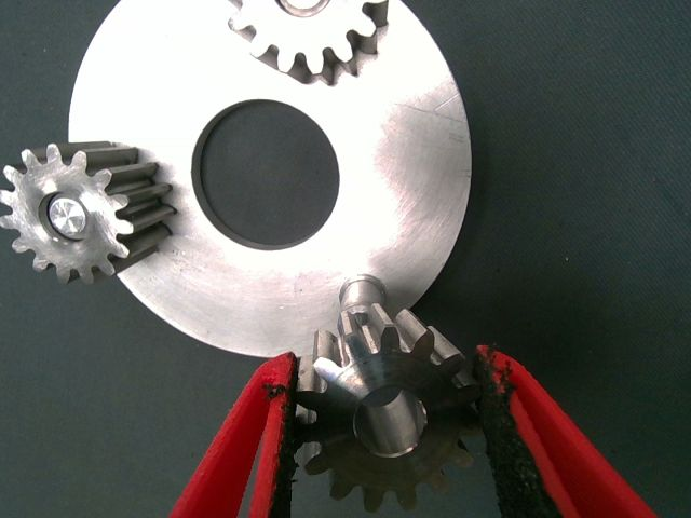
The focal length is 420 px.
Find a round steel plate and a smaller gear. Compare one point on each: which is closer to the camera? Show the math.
Round steel plate: pixel (166, 67), depth ≈ 13.1 cm
Smaller gear: pixel (387, 391), depth ≈ 8.5 cm
Compare the depths: 8.5 < 13.1
Answer: smaller gear
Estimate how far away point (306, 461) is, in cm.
8.6
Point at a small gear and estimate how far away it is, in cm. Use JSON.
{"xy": [84, 204], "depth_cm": 11.8}
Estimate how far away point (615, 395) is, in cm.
16.3
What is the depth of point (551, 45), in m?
0.133
